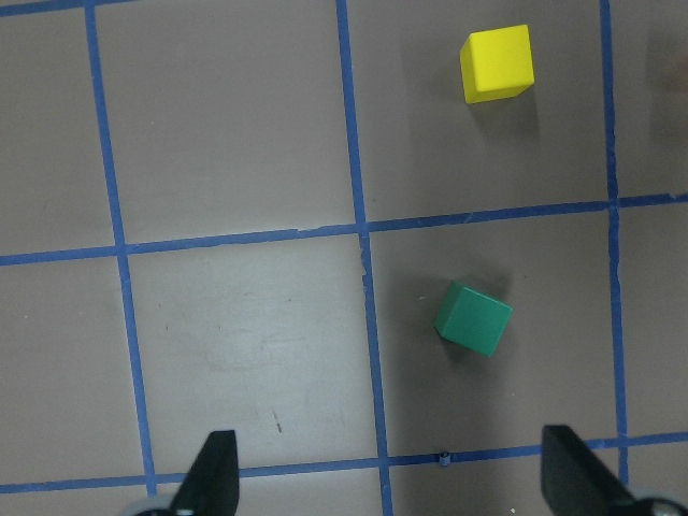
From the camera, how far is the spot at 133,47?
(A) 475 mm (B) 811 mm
(A)
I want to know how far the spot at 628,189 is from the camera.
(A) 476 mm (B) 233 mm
(A)
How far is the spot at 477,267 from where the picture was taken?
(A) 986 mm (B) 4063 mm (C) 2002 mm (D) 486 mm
(D)
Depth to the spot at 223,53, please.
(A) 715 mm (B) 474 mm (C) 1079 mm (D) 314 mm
(B)
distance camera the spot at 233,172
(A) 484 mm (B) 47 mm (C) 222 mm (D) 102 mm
(A)
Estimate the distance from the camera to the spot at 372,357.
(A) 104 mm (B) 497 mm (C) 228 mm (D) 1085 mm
(B)
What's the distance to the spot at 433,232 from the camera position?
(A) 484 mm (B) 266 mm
(A)
